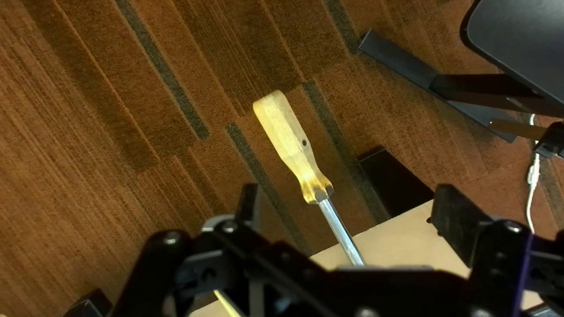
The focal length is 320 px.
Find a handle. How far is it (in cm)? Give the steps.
Position in the image: (275, 115)
Edge pixels: (279, 156), (308, 140)
Apparent size = √((308 - 279)² + (156 - 140)²) = 33 px
Real size ≈ 3.4 cm
Depth = focal length × real size / apparent size = 320 × 3.4 / 33 = 33.0 cm
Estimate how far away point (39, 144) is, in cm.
127.4
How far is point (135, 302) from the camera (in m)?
0.081
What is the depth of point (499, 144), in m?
1.189
